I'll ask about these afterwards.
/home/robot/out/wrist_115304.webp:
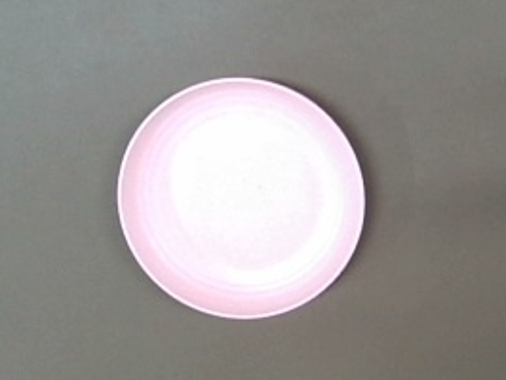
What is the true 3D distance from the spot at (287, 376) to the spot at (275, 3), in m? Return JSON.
{"value_m": 0.318}
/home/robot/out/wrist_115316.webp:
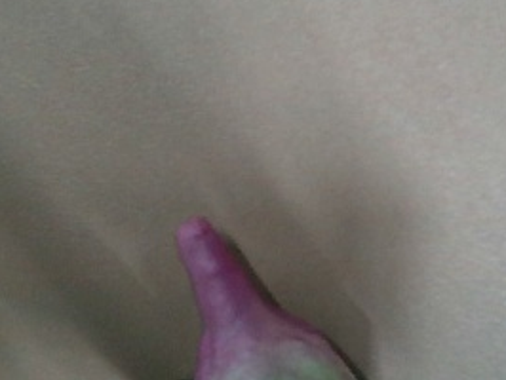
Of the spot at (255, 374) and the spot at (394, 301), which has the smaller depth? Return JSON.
{"value": "spot at (255, 374)"}
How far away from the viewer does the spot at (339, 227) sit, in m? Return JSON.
{"value_m": 0.158}
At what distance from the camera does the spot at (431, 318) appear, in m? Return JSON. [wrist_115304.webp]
{"value_m": 0.618}
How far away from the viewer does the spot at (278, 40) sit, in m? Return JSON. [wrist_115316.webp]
{"value_m": 0.151}
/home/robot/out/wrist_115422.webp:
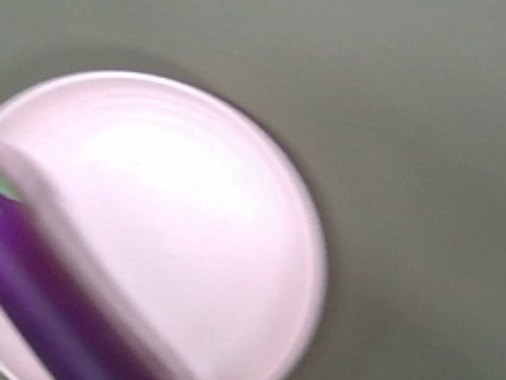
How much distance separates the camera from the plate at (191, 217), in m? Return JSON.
{"value_m": 0.398}
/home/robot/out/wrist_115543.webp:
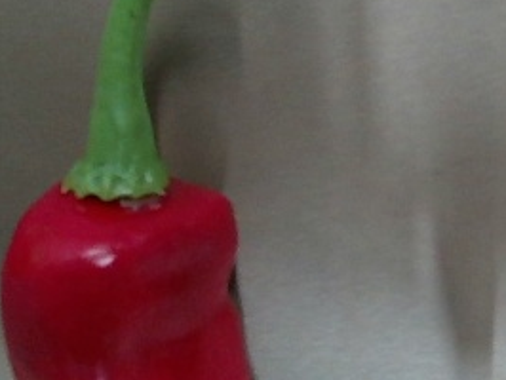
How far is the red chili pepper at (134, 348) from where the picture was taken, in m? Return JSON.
{"value_m": 0.130}
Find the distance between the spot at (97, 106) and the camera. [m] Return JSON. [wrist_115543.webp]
{"value_m": 0.134}
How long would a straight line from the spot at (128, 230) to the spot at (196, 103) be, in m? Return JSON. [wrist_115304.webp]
{"value_m": 0.118}
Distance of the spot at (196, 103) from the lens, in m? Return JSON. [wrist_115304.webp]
{"value_m": 0.590}
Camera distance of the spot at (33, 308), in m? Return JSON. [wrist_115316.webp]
{"value_m": 0.169}
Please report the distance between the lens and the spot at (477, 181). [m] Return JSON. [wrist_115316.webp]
{"value_m": 0.153}
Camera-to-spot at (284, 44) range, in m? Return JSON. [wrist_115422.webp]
{"value_m": 0.373}
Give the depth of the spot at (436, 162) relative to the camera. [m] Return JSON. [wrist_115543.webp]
{"value_m": 0.148}
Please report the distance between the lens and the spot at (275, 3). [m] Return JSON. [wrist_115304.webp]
{"value_m": 0.583}
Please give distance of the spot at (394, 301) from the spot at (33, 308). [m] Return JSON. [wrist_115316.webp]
{"value_m": 0.080}
